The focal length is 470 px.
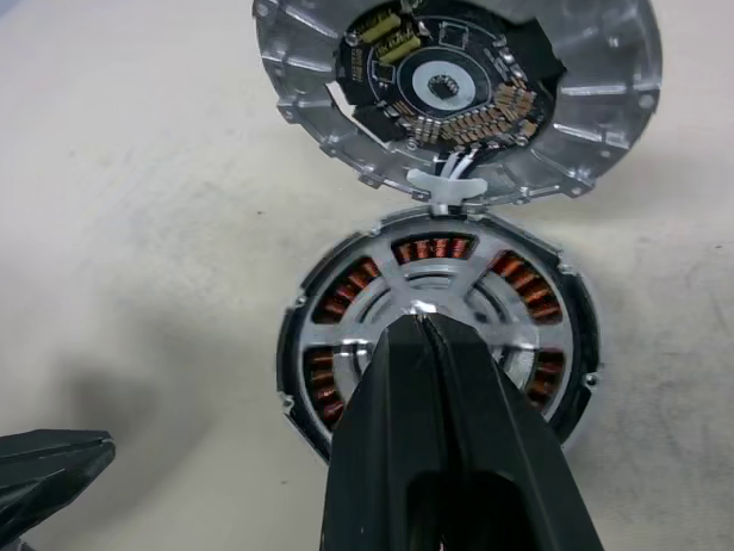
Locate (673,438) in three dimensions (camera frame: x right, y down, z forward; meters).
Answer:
(0.086, 0.046, 0.130)

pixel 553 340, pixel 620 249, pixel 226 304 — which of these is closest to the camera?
pixel 553 340

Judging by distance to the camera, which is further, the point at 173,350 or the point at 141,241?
the point at 141,241

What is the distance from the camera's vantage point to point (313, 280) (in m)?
0.158

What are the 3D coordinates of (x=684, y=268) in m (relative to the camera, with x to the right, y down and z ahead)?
(0.105, -0.002, 0.154)

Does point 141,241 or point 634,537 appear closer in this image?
point 634,537

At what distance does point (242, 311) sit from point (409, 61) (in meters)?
0.123

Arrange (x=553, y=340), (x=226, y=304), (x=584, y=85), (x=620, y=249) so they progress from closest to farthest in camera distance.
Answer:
(x=584, y=85) < (x=553, y=340) < (x=620, y=249) < (x=226, y=304)

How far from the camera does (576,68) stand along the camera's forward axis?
99 millimetres

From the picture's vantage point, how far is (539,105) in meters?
0.114

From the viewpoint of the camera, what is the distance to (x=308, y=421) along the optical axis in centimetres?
13.6

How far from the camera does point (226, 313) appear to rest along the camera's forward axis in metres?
0.199

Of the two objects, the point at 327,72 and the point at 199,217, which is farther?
the point at 199,217

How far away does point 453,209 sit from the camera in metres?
0.155

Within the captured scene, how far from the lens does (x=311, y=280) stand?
0.517 ft

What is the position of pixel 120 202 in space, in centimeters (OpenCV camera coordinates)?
(-13.9, -4.1, 26.4)

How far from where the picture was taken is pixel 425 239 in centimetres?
16.0

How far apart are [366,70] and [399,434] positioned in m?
0.095

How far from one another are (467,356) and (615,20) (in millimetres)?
69

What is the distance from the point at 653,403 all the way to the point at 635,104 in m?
0.087

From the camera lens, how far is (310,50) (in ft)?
0.383

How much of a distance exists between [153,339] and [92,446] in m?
0.068

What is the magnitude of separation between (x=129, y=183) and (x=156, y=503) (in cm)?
18.3
